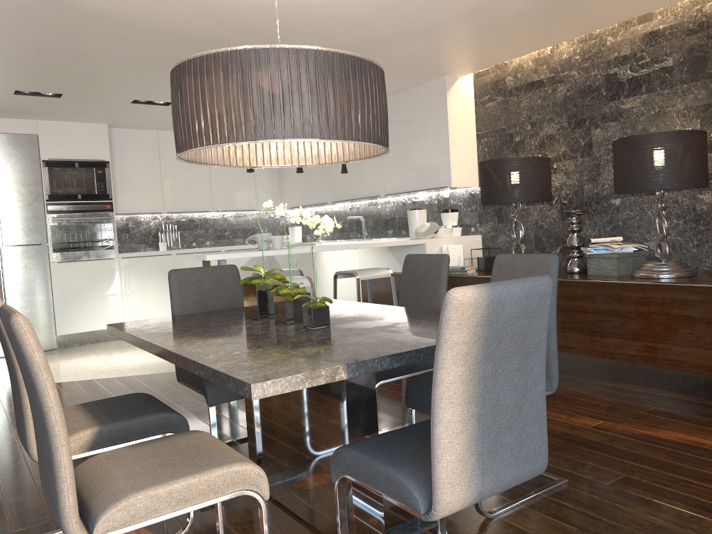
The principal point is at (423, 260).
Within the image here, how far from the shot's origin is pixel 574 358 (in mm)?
4380

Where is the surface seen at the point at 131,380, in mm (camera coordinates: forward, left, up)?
(4977, 2379, -975)

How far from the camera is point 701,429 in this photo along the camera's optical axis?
311 cm

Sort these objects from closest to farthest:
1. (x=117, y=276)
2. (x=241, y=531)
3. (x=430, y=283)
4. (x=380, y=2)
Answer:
(x=241, y=531) → (x=430, y=283) → (x=380, y=2) → (x=117, y=276)

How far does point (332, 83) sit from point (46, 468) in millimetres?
1379

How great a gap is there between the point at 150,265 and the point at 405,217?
3.14 meters

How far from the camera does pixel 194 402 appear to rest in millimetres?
4201

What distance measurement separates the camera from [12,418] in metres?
4.05

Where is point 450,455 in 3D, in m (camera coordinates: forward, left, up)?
(1.45, -0.07, -0.46)

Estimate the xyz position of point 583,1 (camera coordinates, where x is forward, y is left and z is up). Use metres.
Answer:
(3.95, -1.03, 1.67)

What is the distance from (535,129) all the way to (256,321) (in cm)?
357

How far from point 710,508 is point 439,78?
4463 mm

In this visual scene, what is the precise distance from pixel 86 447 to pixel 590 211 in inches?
156

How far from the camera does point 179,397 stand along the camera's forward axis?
14.3 feet

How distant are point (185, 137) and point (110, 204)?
570 cm

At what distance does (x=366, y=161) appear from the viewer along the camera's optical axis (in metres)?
6.83

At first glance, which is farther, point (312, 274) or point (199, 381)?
point (312, 274)

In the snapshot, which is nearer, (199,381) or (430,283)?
(199,381)

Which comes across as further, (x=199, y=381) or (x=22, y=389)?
(x=199, y=381)

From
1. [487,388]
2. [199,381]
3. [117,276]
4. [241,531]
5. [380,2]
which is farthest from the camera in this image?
[117,276]

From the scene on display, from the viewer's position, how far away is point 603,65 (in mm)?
4760

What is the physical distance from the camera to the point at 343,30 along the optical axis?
4.25 meters

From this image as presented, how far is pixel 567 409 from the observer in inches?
140
